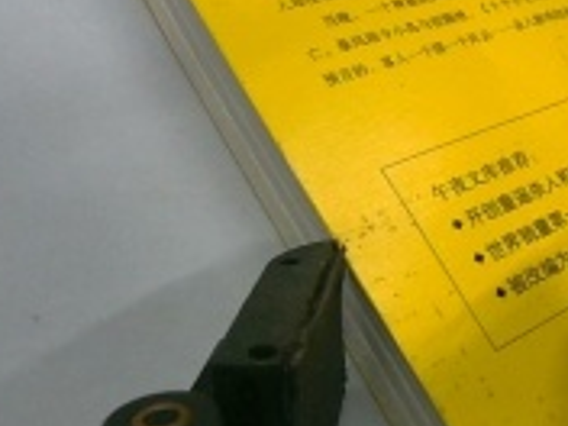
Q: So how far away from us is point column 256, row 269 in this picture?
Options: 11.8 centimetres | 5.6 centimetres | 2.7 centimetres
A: 11.8 centimetres
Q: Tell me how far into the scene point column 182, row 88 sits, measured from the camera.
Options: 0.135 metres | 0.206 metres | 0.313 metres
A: 0.135 metres
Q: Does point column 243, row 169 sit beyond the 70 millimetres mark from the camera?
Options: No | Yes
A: Yes
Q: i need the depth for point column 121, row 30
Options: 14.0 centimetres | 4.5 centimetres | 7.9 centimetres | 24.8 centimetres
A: 14.0 centimetres
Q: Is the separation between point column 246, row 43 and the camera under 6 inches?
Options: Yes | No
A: Yes
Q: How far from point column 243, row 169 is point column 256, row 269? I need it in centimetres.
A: 1.8 centimetres.
